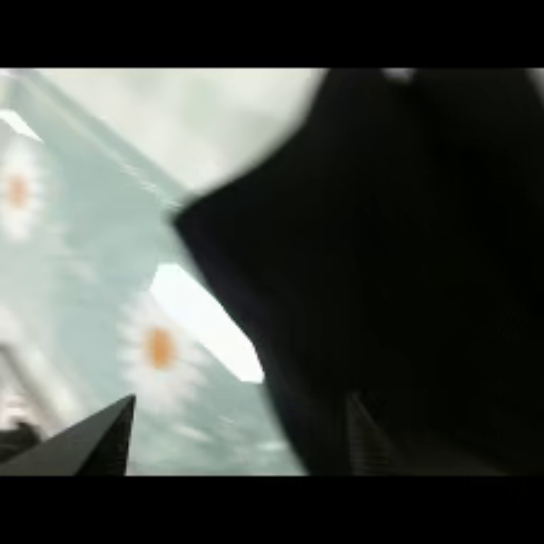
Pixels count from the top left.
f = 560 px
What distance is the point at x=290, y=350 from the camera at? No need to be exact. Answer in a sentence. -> Relative to the camera, the point at x=290, y=350 sits at a depth of 36 cm.
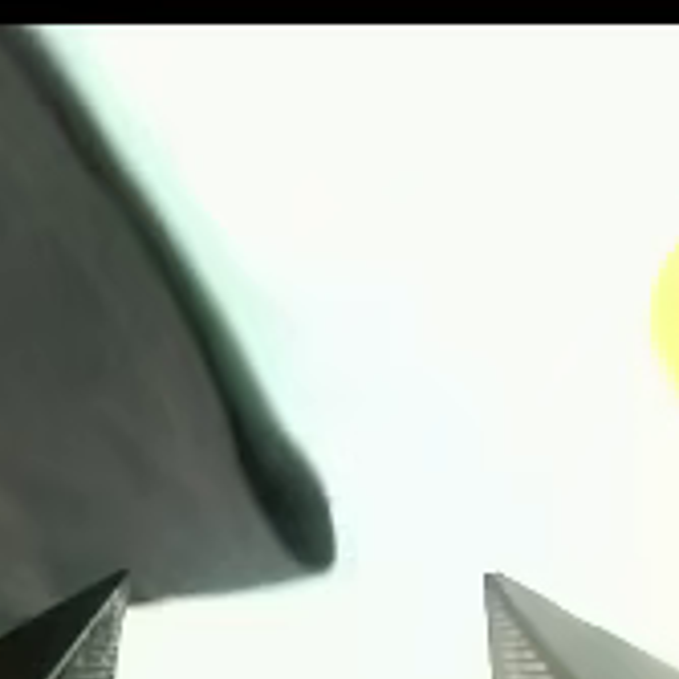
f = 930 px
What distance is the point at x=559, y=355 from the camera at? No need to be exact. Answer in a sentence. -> Relative to the camera, the point at x=559, y=355 sits at a depth of 16 cm.
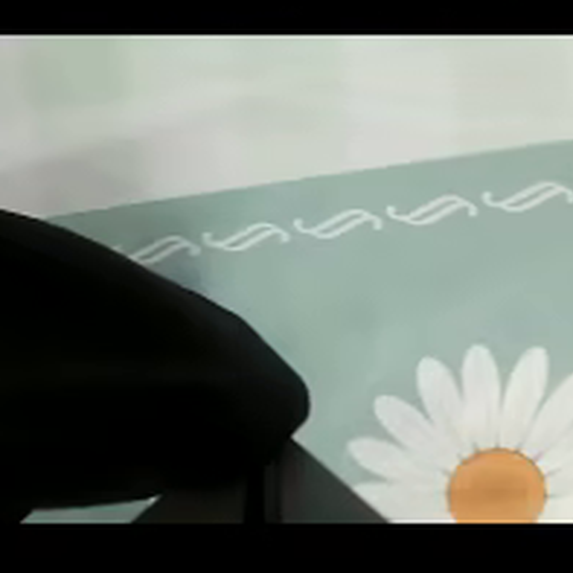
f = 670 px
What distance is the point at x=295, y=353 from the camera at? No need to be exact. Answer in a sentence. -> Relative to the camera, the point at x=295, y=353 sits at a depth of 27 cm.
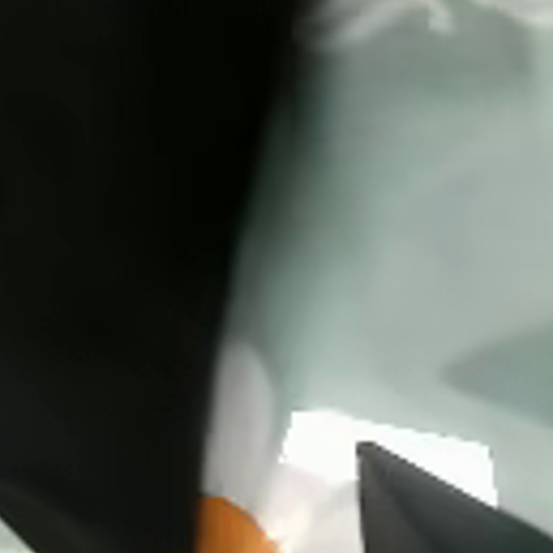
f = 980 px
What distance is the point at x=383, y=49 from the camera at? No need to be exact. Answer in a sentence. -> Relative to the camera, the point at x=383, y=49 sits at a depth of 16 cm.
